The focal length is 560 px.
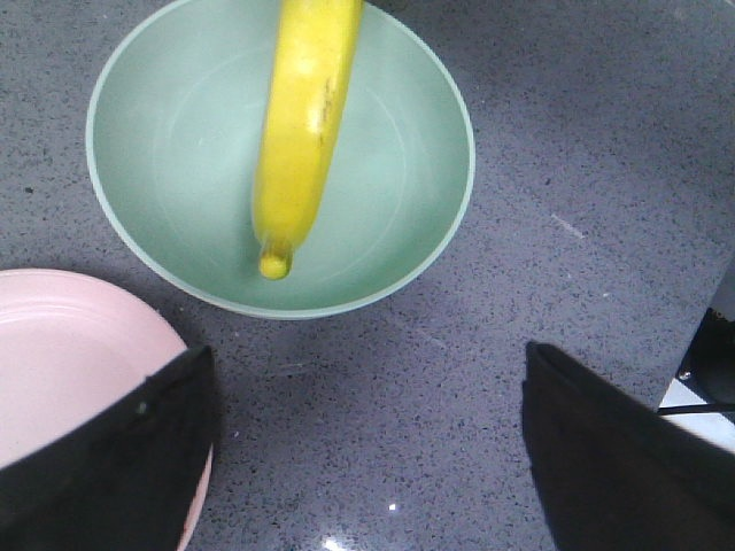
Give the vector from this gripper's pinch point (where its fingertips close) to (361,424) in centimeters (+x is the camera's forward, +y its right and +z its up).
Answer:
(22.1, -0.4, -6.9)

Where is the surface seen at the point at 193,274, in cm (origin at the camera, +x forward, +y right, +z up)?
(27.5, -8.5, -1.1)

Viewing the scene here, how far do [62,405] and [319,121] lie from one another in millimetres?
206

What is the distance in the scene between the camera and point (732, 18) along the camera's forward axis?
20.93 inches

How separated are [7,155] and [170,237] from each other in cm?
13.4

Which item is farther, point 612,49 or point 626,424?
point 612,49

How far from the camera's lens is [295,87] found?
31.8cm

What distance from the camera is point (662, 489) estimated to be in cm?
6.7

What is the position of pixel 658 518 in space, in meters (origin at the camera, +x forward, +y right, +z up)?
(0.067, 0.034, -0.031)

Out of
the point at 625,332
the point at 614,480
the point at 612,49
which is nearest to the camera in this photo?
the point at 614,480

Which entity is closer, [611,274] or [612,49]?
[611,274]

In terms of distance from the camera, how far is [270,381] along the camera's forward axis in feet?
1.097

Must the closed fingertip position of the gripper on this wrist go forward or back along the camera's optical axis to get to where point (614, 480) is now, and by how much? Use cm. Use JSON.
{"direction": "back", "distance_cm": 3.8}

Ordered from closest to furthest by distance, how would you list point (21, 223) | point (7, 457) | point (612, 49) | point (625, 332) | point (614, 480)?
point (614, 480)
point (7, 457)
point (21, 223)
point (625, 332)
point (612, 49)

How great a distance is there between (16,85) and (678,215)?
47.6 cm

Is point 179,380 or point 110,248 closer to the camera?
point 179,380

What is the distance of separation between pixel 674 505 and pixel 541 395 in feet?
0.132

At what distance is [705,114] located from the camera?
19.00 inches

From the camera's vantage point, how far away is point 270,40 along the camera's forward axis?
346 mm

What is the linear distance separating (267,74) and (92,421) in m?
0.315

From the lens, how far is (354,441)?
33.3 cm

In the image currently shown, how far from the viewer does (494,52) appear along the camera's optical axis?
0.460 meters

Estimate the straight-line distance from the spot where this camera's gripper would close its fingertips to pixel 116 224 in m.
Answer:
0.185

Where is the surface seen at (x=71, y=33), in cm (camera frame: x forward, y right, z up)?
(38.6, -20.0, 14.8)

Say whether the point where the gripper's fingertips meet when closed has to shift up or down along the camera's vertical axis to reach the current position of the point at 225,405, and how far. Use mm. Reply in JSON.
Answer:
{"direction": "down", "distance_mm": 55}

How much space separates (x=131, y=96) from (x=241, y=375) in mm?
165

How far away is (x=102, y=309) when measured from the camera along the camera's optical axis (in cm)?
31.2
